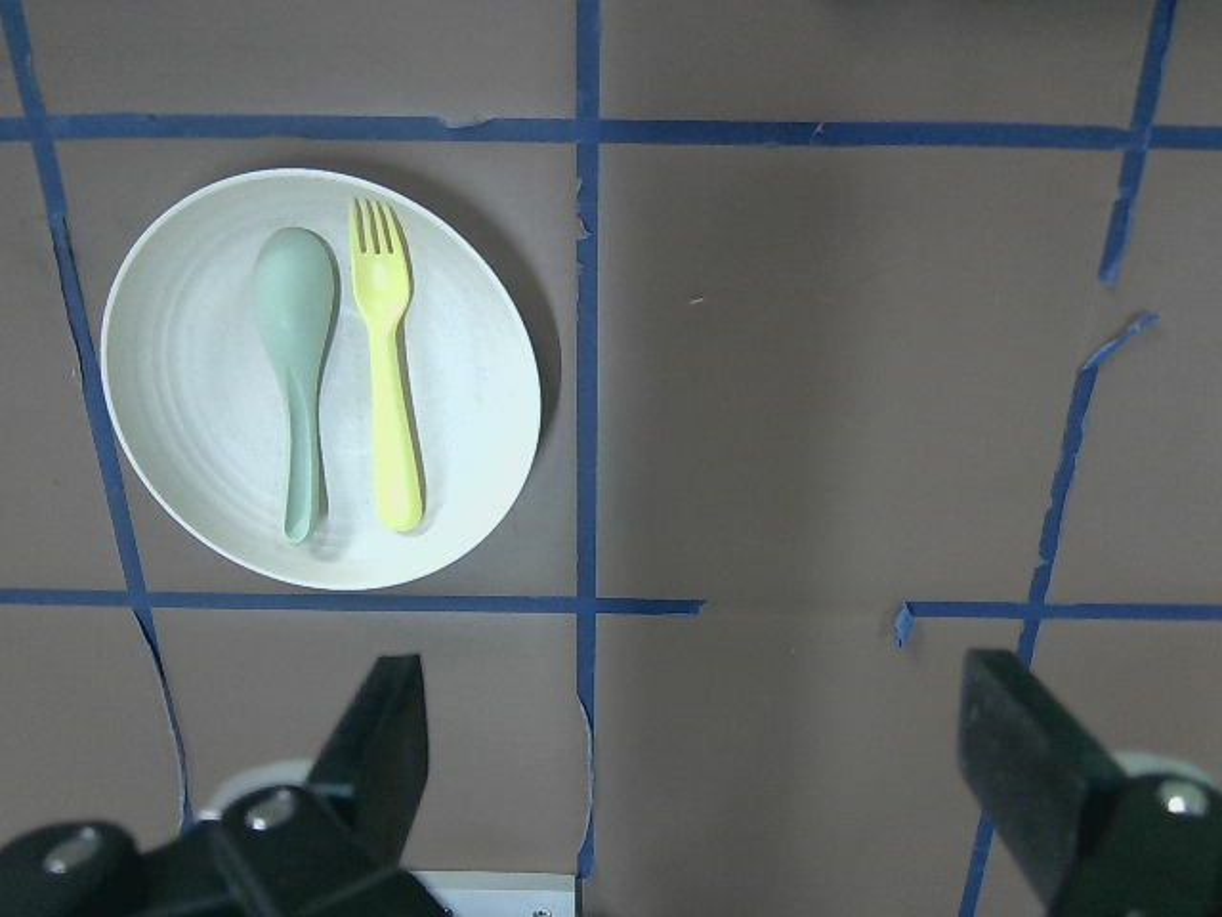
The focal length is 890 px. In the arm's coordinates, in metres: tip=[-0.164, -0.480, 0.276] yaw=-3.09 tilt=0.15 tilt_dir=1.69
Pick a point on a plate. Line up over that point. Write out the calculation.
Plate: at (193, 396)
Where the gripper would land: (655, 330)
Offset right in the picture ≈ -0.221 m
Offset up in the picture ≈ -0.026 m
Picture right, in the arm's axes = (cos(yaw), sin(yaw)) = (cos(-3.09), sin(-3.09)) = (-0.999, -0.052)
Picture up, in the arm's axes = (-sin(yaw), cos(yaw)) = (0.052, -0.999)
Move = offset right × picture right + offset up × picture up = -0.221 × (-0.999, -0.052) + (-0.026) × (0.052, -0.999) = (0.219, 0.037) m
Target = tip + move = (-0.164, -0.480) + (0.219, 0.037) = (0.055, -0.443) m
Distance to move = √(0.219² + 0.037²) = 0.222 m
Lined up already (within 0.02 m)? 0.222 ≥ 0.02, so no
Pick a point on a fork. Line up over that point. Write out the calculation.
Fork: at (375, 234)
Where the gripper would land: (655, 330)
Offset right in the picture ≈ -0.123 m
Offset up in the picture ≈ 0.048 m
Picture right, in the arm's axes = (cos(yaw), sin(yaw)) = (cos(-3.09), sin(-3.09)) = (-0.999, -0.052)
Picture up, in the arm's axes = (-sin(yaw), cos(yaw)) = (0.052, -0.999)
Move = offset right × picture right + offset up × picture up = -0.123 × (-0.999, -0.052) + 0.048 × (0.052, -0.999) = (0.125, -0.042) m
Target = tip + move = (-0.164, -0.480) + (0.125, -0.042) = (-0.039, -0.522) m
Distance to move = √(0.125² + (-0.042)²) = 0.132 m
Lined up already (within 0.02 m)? 0.132 ≥ 0.02, so no
